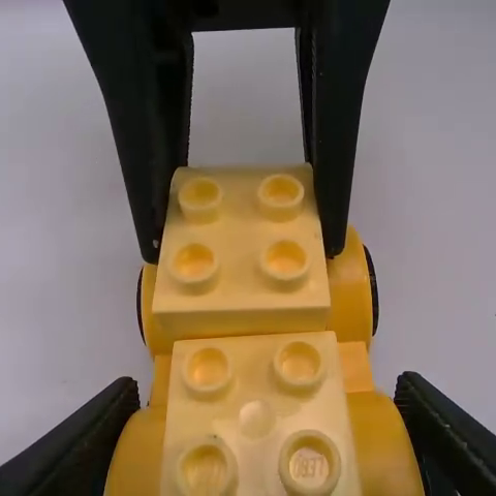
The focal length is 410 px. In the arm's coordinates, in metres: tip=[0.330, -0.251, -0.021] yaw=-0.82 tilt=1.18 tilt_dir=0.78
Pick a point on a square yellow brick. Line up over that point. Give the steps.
Square yellow brick: at (256, 414)
Spot straight below the gripper: (267, 398)
Error right in the picture ≈ 0.000 m
Error up in the picture ≈ -0.011 m
Picture right, in the arm's axes = (cos(yaw), sin(yaw)) = (cos(-0.82), sin(-0.82)) = (0.682, -0.731)
Picture up, in the arm's axes = (-sin(yaw), cos(yaw)) = (0.731, 0.682)
Move = error right × picture right + error up × picture up = 0.000 × (0.682, -0.731) + (-0.011) × (0.731, 0.682) = (-0.008, -0.008) m
Target = tip + move = (0.330, -0.251) + (-0.008, -0.008) = (0.322, -0.259) m
Length of the move = √((-0.008)² + (-0.008)²) = 0.011 m
Lined up to begin with (within 0.02 m)? 0.011 < 0.02, so yes
